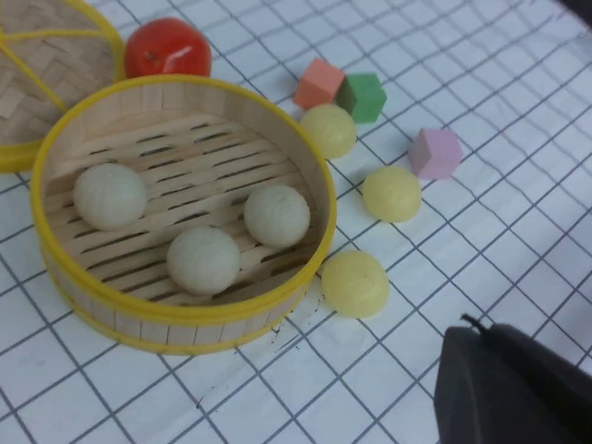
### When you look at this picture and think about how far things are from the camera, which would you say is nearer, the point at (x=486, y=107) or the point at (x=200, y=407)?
the point at (x=200, y=407)

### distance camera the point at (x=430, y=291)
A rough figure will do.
479 millimetres

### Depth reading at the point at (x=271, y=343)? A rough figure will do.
412 millimetres

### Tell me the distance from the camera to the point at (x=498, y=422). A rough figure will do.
87 millimetres

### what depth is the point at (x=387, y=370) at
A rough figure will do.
426 millimetres

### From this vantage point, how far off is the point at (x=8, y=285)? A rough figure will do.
388 millimetres

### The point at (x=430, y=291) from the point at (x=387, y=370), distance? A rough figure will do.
87 millimetres

